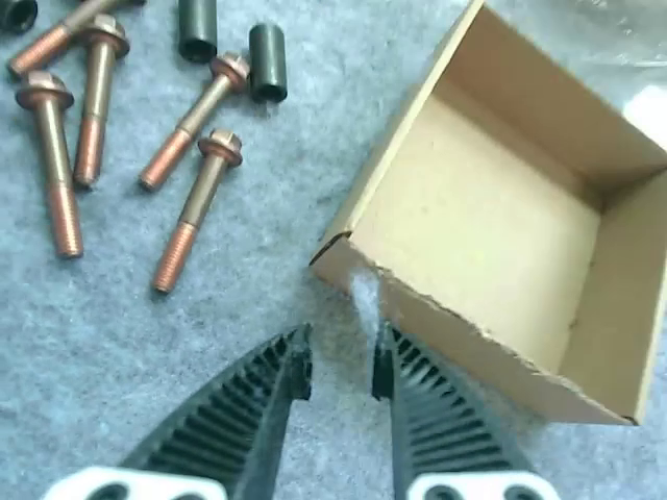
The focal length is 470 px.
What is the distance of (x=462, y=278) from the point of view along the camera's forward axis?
24.6 centimetres

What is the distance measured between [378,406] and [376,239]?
0.261 feet

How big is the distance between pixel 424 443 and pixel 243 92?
196mm

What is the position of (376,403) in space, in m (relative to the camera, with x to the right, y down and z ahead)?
(0.014, 0.069, 0.213)

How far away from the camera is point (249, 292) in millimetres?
206

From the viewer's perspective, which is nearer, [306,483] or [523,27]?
[306,483]

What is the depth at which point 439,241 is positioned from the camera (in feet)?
0.81

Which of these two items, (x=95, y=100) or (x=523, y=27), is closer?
(x=95, y=100)

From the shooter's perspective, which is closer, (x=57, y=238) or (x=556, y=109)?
(x=57, y=238)

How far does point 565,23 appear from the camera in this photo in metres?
0.34

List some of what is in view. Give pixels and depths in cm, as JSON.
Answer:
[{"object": "sleeve", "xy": [268, 61], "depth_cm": 22.4}]

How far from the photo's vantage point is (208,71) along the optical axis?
0.750ft

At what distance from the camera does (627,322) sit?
0.23m

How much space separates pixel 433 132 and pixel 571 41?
14.9 cm

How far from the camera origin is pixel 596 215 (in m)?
0.29

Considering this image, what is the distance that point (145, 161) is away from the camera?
206 mm

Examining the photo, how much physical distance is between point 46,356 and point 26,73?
0.12m

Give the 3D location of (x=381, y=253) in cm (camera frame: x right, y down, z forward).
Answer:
(1.8, 0.1, 23.3)
